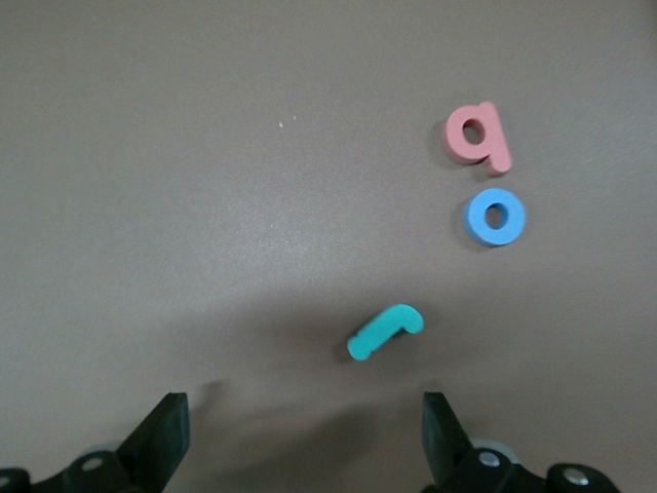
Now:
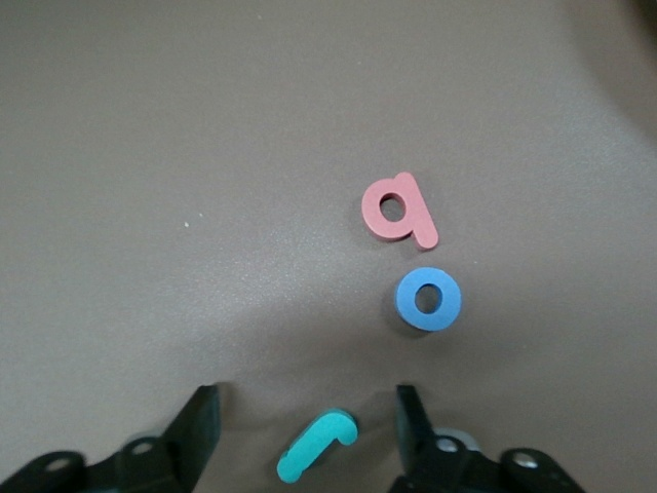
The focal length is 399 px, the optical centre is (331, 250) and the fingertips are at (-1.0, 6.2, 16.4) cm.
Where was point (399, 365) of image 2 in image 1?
[463, 273]
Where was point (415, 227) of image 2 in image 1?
[492, 152]
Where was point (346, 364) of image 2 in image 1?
[414, 267]
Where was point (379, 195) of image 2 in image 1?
[462, 120]
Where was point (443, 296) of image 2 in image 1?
[510, 215]
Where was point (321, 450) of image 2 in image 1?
[390, 335]
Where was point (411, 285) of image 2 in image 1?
[481, 203]
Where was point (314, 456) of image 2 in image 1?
[383, 339]
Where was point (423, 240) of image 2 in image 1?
[498, 164]
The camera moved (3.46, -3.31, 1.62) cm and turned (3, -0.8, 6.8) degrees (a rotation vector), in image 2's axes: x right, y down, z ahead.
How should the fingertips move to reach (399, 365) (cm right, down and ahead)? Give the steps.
In image 1: (463, 273)
Lens distortion: small
With the camera's turn undone = (463, 273) rotated by (-3, 0.8, -6.8) degrees = (473, 278)
Disparity in y = 278 − 365 = -87 px
Pixels from centre = 278 − 250 = 28 px
Depth = (focal length × move down − pixels from centre × move ahead) ÷ disparity = (399 × (-3.31) − 28 × 1.62) ÷ (-87) = (-1320.69 − 45.36) ÷ (-87) = -1366.05 ÷ (-87) = 15.7 cm
Right of the camera = (x − centre x) × depth ÷ focal length = (399 − 331) × 15.7 ÷ 399 = 2.7 cm
Down from the camera = (y − centre y) × depth ÷ focal length = (365 − 250) × 15.7 ÷ 399 = 4.5 cm
From the fingertips = (right, down, depth) − fingertips = (2.7, 4.5, 15.7) − (-1.0, 6.2, 16.4) = (3.7, -1.7, -0.7) cm
Between the fingers? maybe
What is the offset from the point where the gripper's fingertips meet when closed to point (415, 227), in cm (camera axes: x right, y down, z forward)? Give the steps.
In image 1: (492, 152)
Lens distortion: small
With the camera's turn undone = (492, 152) rotated by (-3, 0.8, -6.8) degrees = (485, 155)
Disparity in y = 155 − 227 = -72 px
Pixels from centre = 155 − 250 = -95 px
Depth = (focal length × move down − pixels from centre × move ahead) ÷ disparity = (399 × (-3.31) − (-95) × 1.62) ÷ (-72) = (-1320.69 − (-153.9)) ÷ (-72) = -1166.79 ÷ (-72) = 16.2 cm
Right of the camera = (x − centre x) × depth ÷ focal length = (415 − 331) × 16.2 ÷ 399 = 3.4 cm
Down from the camera = (y − centre y) × depth ÷ focal length = (227 − 250) × 16.2 ÷ 399 = -0.9 cm
From the fingertips = (right, down, depth) − fingertips = (3.4, -0.9, 16.2) − (-1.0, 6.2, 16.4) = (4.4, -7.1, -0.2) cm
Between the fingers? no
